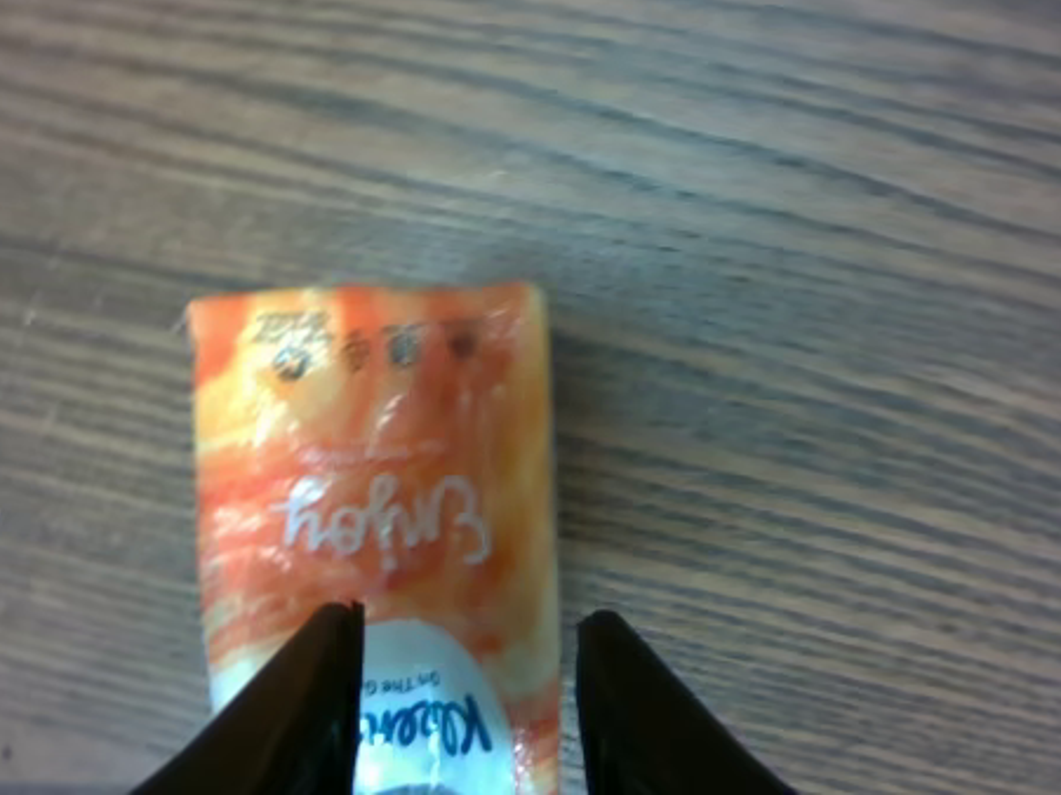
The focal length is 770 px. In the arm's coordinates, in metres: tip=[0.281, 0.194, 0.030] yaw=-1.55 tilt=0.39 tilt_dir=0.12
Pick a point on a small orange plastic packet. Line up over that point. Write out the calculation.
Small orange plastic packet: pixel (370, 386)
Going straight down, the gripper lands at: (476, 625)
Offset right in the picture ≈ -0.014 m
Offset up in the picture ≈ 0.032 m
Picture right, in the arm's axes = (cos(yaw), sin(yaw)) = (cos(-1.55), sin(-1.55)) = (0.021, -1.000)
Picture up, in the arm's axes = (-sin(yaw), cos(yaw)) = (1.000, 0.021)
Move = offset right × picture right + offset up × picture up = -0.014 × (0.021, -1.000) + 0.032 × (1.000, 0.021) = (0.032, 0.015) m
Goal = tip + move = (0.281, 0.194) + (0.032, 0.015) = (0.313, 0.209) m
Length of the move = √(0.032² + 0.015²) = 0.035 m
Already lined up (within 0.02 m)? 0.035 ≥ 0.02, so no
